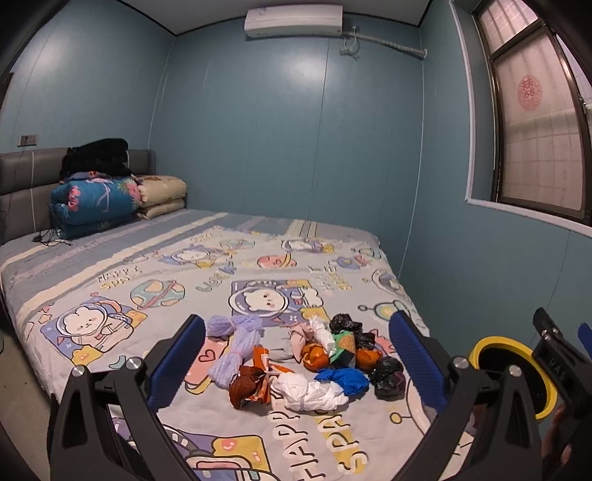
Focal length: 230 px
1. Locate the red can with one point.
This photo doesn't show any red can.
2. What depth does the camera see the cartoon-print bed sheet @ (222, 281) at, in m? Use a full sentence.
The distance between the lens and the cartoon-print bed sheet @ (222, 281) is 0.71 metres.
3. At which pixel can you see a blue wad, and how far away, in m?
(344, 379), 0.32 metres
